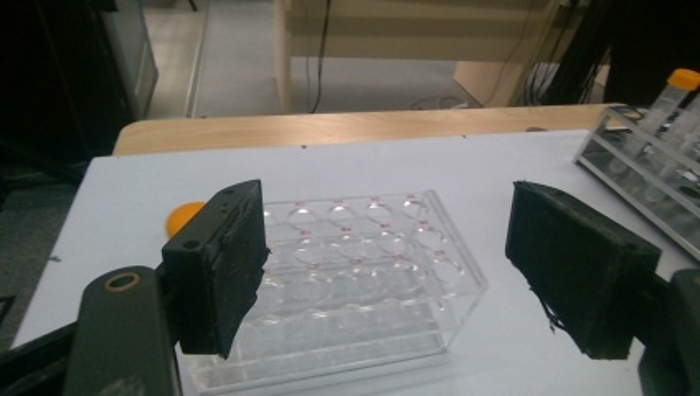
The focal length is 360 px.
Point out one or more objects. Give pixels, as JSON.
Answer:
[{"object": "clear rack", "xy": [364, 273]}]

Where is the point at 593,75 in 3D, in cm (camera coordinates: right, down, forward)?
(94.6, -47.7, 137.8)

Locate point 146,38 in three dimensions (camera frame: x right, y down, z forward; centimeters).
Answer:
(-92.7, -72.6, 162.0)

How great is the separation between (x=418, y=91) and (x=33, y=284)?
1975mm

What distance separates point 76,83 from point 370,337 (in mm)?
1345

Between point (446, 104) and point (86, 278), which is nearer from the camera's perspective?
point (86, 278)

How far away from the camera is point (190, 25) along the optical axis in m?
2.658

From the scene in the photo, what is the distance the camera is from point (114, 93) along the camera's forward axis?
3.996ft

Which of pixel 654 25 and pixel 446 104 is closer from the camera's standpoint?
pixel 654 25

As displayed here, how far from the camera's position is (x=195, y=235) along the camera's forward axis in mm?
70

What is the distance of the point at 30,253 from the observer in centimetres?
102.0

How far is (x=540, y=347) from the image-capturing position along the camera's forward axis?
0.796ft

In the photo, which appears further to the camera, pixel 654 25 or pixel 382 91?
pixel 382 91

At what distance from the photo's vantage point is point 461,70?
2238 mm

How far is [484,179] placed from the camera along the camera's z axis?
1.256ft

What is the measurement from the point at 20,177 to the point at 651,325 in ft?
5.308

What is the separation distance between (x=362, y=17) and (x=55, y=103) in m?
1.096

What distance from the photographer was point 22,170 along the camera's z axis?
119.3 cm
